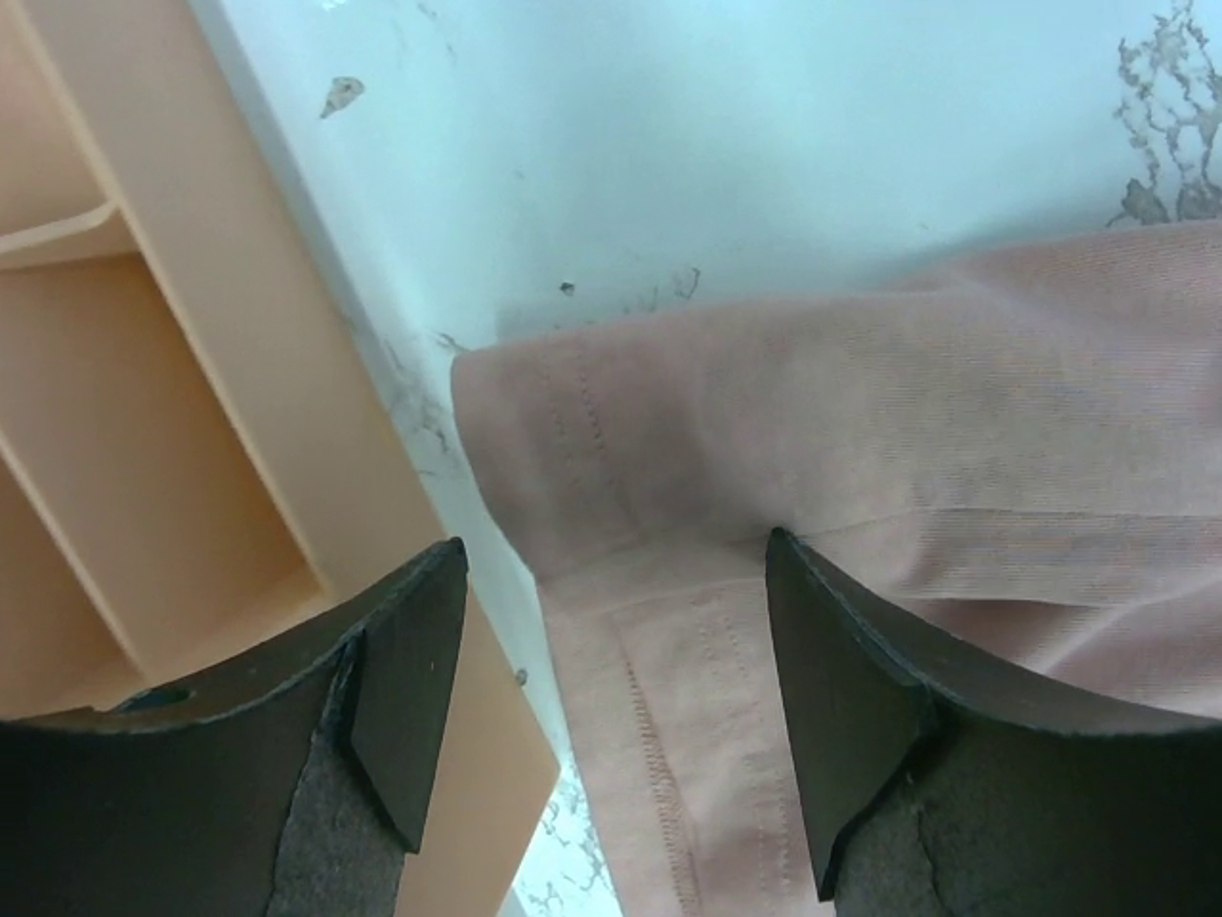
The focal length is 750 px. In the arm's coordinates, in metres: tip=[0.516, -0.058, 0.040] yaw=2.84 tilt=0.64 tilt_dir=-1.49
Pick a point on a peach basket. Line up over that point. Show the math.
Peach basket: pixel (134, 383)
Spot straight below the gripper: (619, 547)
Offset right in the image ≈ -0.095 m
Offset up in the image ≈ 0.034 m
Image right, in the arm's axes = (cos(yaw), sin(yaw)) = (cos(2.84), sin(2.84)) = (-0.955, 0.297)
Image up, in the arm's axes = (-sin(yaw), cos(yaw)) = (-0.297, -0.955)
Move = offset right × image right + offset up × image up = -0.095 × (-0.955, 0.297) + 0.034 × (-0.297, -0.955) = (0.081, -0.061) m
Target = tip + move = (0.516, -0.058) + (0.081, -0.061) = (0.597, -0.119) m
Distance to move = √(0.081² + (-0.061)²) = 0.101 m
Lined up already (within 0.02 m)? 0.101 ≥ 0.02, so no
